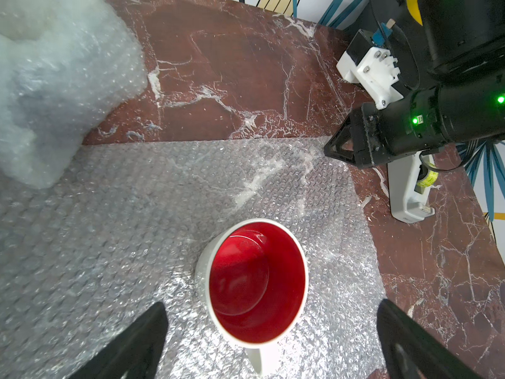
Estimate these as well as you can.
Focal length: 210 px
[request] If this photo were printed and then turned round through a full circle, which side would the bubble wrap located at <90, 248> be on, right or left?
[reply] left
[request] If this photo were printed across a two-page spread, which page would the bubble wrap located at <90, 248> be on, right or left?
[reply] left
